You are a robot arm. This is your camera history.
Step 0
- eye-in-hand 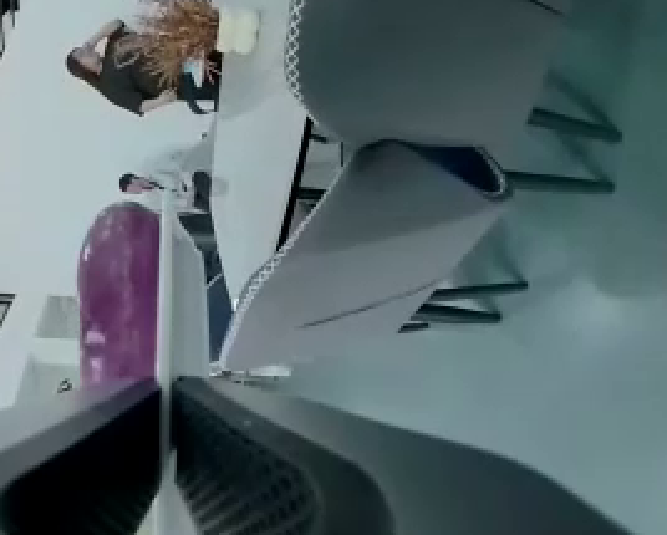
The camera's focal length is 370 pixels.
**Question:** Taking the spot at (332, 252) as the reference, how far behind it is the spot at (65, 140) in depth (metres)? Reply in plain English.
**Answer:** The spot at (65, 140) is more remote from the camera than the spot at (332, 252) by 2.38 m.

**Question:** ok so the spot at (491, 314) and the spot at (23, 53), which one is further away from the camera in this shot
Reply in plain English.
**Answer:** Of the pair the spot at (491, 314) and the spot at (23, 53), the one farther out is the spot at (23, 53).

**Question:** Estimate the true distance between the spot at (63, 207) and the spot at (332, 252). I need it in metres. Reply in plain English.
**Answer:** The 3D distance between the spot at (63, 207) and the spot at (332, 252) comes to 3.97 m.

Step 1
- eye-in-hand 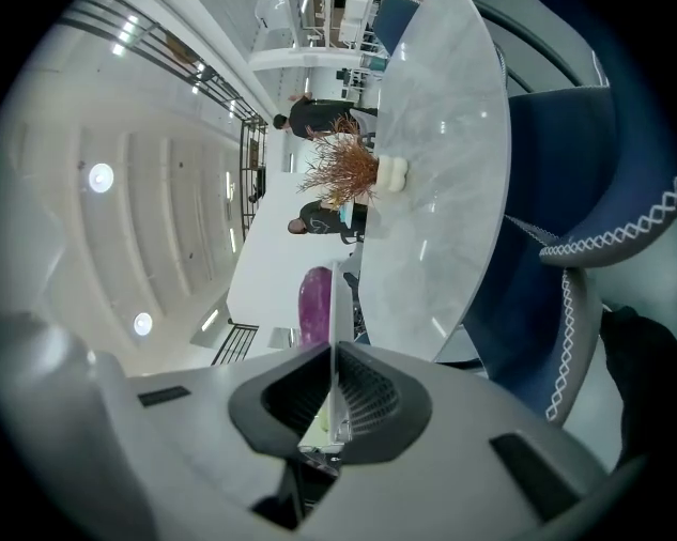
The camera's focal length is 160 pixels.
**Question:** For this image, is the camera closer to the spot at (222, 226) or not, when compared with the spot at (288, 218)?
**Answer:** no

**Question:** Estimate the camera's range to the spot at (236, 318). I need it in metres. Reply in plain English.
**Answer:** The range from the camera to the spot at (236, 318) is 4.08 m.

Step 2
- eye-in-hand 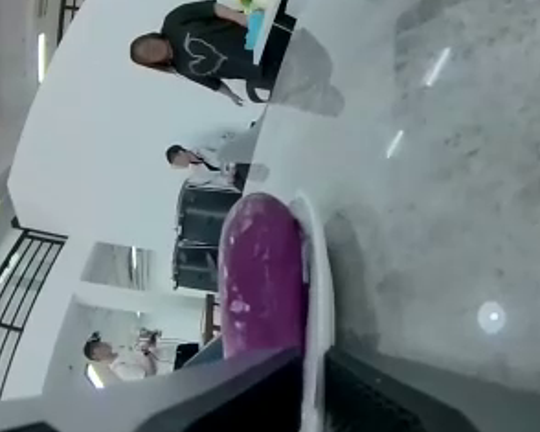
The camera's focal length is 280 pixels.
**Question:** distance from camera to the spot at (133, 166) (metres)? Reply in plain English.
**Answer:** Measured from the camera, the spot at (133, 166) is 3.12 m away.

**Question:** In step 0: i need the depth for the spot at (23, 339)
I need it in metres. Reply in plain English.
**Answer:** From where the picture was taken, the spot at (23, 339) is about 3.34 m away.

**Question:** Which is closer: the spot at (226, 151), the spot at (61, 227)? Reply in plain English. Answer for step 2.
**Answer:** In the comparison between the spot at (226, 151) and the spot at (61, 227), the closer to the camera is the spot at (226, 151).

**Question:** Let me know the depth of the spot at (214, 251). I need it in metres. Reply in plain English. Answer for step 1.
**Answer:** The z-distance from the camera to the spot at (214, 251) is 6.14 m.

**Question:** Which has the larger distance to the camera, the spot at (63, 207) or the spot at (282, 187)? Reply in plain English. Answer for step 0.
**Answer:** Between the spot at (63, 207) and the spot at (282, 187), the object deeper in the scene is the spot at (63, 207).

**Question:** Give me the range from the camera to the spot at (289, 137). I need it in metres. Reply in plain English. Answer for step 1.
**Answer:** The spot at (289, 137) sits 4.04 m from the camera.

